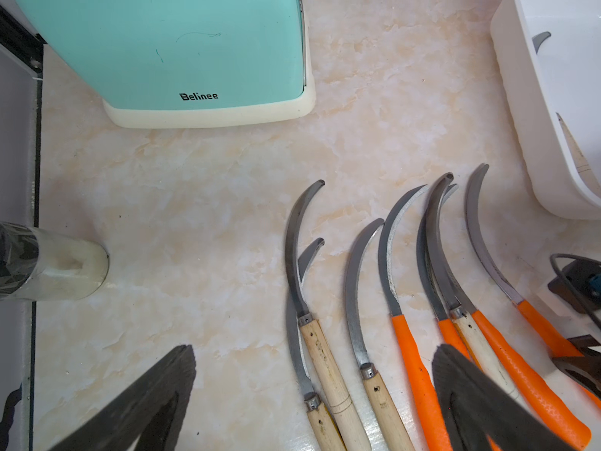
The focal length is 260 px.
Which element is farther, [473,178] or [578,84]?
[578,84]

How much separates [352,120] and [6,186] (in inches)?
19.10

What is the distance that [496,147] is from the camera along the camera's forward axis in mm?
345

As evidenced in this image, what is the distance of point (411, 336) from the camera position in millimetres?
287

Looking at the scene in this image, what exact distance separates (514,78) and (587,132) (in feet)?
0.450

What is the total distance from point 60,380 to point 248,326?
0.667 feet

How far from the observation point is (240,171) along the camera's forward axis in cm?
34.5

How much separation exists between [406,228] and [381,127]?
0.140 metres

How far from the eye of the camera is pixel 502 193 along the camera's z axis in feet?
1.082

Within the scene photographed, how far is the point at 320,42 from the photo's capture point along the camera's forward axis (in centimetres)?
39.4

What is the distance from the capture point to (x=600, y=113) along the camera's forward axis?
1.155 feet

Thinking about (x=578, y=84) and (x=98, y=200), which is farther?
(x=578, y=84)

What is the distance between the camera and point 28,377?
33.2 cm

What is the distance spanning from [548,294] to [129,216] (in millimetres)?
464

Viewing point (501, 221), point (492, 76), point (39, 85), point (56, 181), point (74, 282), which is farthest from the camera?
point (39, 85)

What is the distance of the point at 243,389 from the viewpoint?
0.934 feet

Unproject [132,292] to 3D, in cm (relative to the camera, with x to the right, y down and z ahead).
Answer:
(-19.6, 7.3, 31.1)

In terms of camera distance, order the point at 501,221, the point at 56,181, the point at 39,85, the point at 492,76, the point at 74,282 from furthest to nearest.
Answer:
the point at 39,85 → the point at 492,76 → the point at 56,181 → the point at 501,221 → the point at 74,282

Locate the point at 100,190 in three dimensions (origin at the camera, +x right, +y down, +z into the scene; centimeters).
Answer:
(-26.0, -4.4, 34.2)

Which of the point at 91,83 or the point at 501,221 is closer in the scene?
the point at 91,83

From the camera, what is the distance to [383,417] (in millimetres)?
260

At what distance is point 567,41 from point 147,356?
728 millimetres

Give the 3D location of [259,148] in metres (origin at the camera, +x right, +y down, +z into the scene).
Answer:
(-0.056, -0.100, 0.352)
